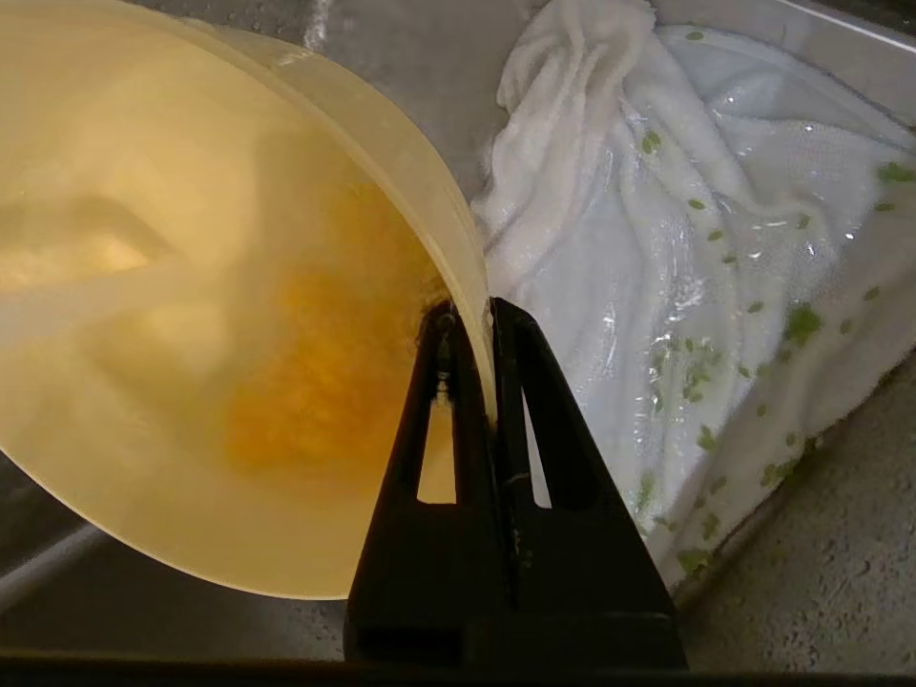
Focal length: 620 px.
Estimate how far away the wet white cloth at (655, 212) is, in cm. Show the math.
Real size ≈ 25.5 cm
Opposite edges: (505, 69), (857, 404)
Size in pixels = √((857 - 505)² + (404 - 69)²) = 486 px
Depth = focal length · real size / size in pixels = 620 · 25.5 / 486 = 32.5 cm
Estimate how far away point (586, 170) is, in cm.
32.9
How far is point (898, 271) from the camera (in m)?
0.291
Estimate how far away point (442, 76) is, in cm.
35.0
